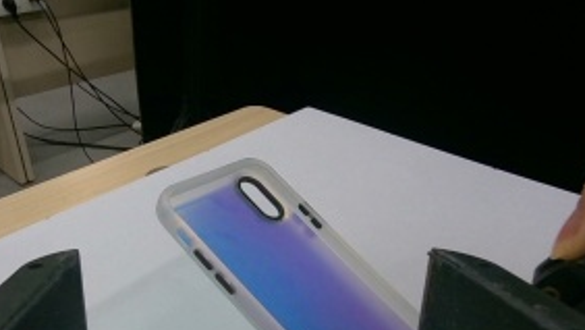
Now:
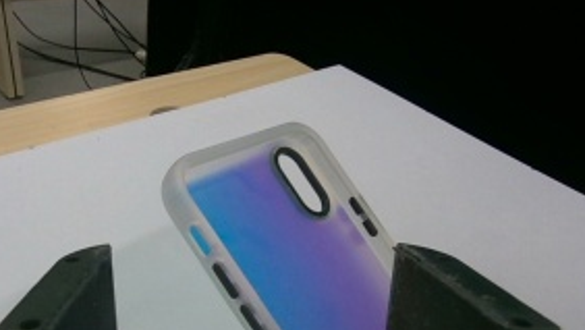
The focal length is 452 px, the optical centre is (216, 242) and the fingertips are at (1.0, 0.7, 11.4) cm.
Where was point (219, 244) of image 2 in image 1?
[196, 237]
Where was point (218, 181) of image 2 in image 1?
[196, 202]
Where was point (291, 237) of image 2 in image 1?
[256, 234]
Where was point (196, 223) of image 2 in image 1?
[180, 226]
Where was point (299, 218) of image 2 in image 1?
[261, 222]
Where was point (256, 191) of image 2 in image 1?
[225, 207]
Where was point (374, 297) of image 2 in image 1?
[334, 275]
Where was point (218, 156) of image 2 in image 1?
[194, 186]
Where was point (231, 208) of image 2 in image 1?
[207, 218]
